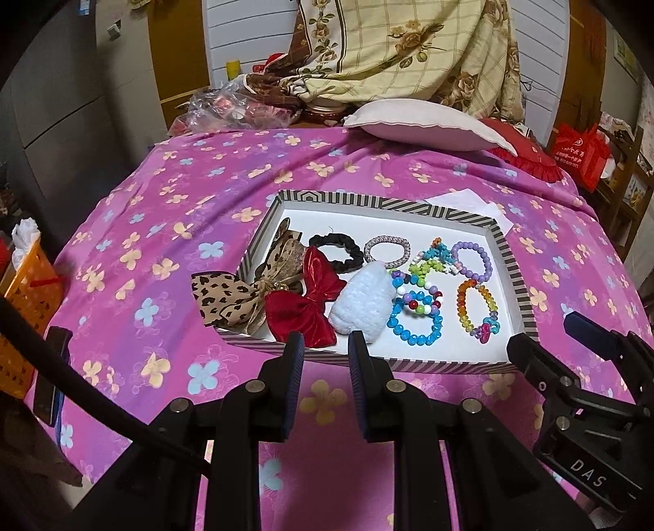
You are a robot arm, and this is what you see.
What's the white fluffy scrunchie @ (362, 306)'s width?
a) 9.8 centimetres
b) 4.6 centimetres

b

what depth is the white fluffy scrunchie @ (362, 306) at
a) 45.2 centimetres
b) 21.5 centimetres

b

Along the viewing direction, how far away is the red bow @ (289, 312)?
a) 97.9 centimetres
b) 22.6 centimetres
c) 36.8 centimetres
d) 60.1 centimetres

b

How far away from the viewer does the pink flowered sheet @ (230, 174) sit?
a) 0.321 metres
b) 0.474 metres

b

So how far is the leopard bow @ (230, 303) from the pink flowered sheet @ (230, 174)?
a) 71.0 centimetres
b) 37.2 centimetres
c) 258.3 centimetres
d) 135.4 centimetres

b

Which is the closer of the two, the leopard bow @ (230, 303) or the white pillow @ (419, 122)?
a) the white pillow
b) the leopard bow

b

